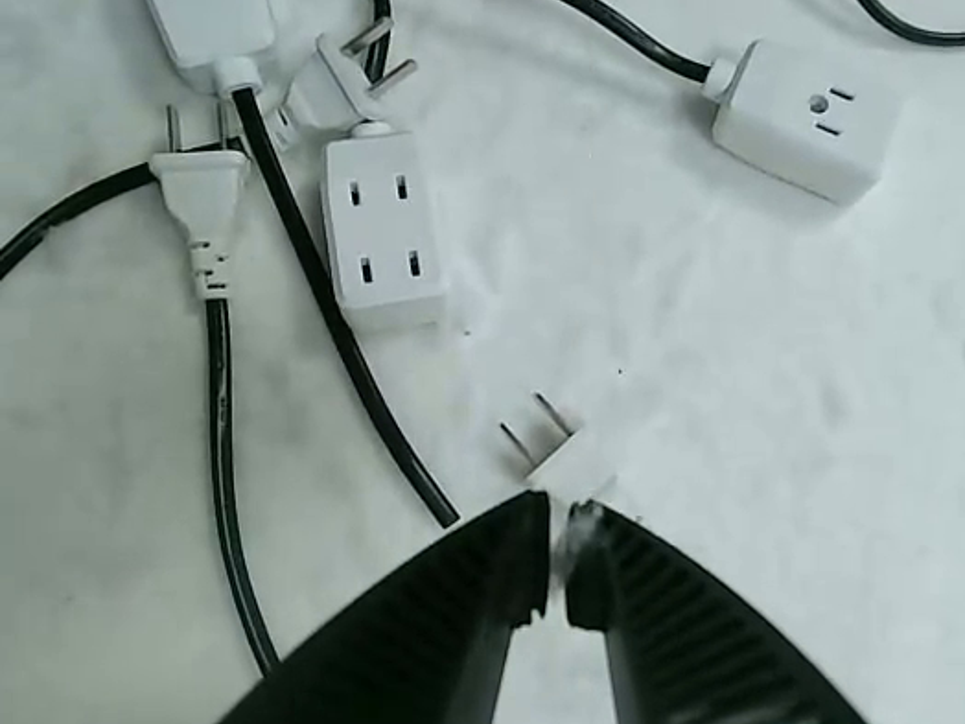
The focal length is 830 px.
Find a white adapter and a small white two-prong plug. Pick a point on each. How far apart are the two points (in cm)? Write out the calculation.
White adapter: pixel (813, 122), depth: about 23.2 cm
Small white two-prong plug: pixel (203, 181), depth: about 22.5 cm
Offset in the image plane: about 16.6 cm
Depth offset = 23.2 - 22.5 = 0.7 cm
Total distance = sqrt(offset in the image plane^2 + depth offset^2) = sqrt(16.6^2 + 0.7^2) = 16.6 cm
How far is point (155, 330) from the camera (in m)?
0.221
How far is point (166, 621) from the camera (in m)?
0.209
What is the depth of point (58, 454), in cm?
21.3
